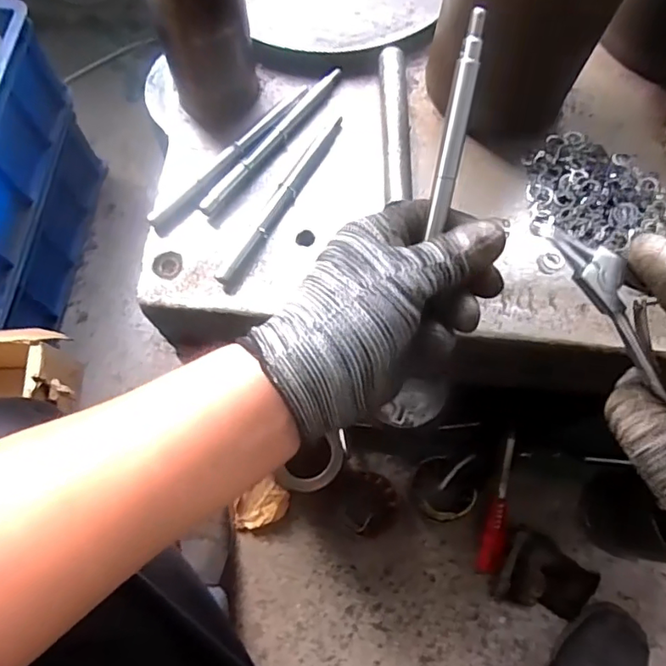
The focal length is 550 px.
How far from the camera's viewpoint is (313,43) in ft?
1.460

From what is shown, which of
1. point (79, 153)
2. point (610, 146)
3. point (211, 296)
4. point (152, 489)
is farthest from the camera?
point (79, 153)

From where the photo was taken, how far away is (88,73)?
39.50 inches

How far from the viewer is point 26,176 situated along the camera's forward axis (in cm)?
73.1

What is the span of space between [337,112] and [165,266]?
0.185m

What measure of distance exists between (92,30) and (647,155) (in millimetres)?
1153

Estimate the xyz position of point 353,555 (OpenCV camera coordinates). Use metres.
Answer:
(0.028, 0.304, 0.753)

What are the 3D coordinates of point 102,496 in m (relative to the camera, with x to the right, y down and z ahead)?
(-0.102, 0.072, 0.242)

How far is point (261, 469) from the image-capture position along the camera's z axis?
0.274m

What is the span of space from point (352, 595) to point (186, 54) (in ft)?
2.164

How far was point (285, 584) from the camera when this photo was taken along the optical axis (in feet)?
2.445

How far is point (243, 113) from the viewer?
44.4 cm

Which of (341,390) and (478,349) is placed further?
(478,349)

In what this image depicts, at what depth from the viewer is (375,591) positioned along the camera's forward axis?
0.740 m

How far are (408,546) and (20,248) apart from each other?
65.2 cm

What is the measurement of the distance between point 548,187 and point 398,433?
44.2cm

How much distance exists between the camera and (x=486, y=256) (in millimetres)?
278

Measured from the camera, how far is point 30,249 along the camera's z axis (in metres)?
0.742

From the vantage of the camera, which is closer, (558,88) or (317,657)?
(558,88)

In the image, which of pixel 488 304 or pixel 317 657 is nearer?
pixel 488 304

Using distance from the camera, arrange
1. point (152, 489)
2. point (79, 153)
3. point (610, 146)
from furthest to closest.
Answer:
point (79, 153) > point (610, 146) > point (152, 489)

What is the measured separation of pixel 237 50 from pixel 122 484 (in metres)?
0.316

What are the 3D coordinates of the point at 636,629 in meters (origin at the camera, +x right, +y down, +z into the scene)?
(0.391, 0.382, 0.712)
